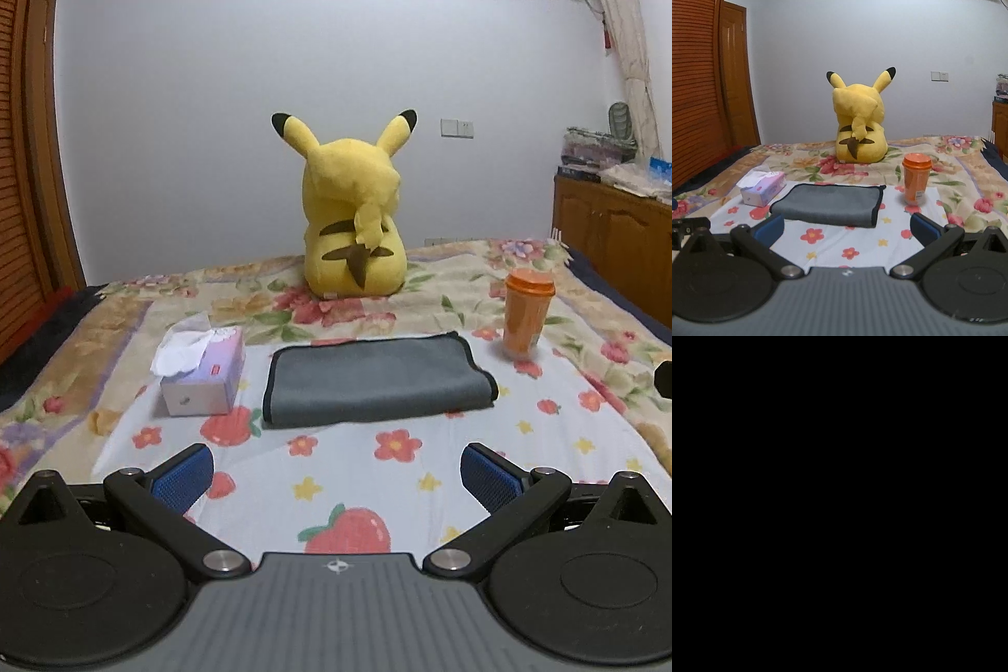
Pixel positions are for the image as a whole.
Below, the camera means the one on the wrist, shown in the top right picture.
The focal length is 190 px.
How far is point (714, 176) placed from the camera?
78.4 centimetres

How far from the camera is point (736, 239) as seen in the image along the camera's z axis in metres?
0.074

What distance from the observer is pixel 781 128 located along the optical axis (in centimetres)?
201.6

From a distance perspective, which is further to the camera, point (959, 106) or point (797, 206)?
point (959, 106)

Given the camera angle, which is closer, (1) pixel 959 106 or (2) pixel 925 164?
(2) pixel 925 164

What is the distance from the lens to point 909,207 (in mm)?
498

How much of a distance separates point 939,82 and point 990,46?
733 mm

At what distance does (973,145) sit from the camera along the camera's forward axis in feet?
2.784

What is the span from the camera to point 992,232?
0.067 m

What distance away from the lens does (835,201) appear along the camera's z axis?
540 mm

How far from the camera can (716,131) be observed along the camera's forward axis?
0.937 m

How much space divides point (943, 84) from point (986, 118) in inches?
22.02

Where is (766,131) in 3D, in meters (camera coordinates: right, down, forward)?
(-0.850, -0.420, 2.079)

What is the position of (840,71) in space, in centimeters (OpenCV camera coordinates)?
(-0.4, -90.7, 164.0)

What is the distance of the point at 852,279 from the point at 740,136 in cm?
205.1

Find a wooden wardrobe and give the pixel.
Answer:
[685,90]

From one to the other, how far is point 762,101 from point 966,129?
2167 mm

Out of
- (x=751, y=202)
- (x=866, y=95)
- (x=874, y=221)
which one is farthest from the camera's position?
(x=866, y=95)
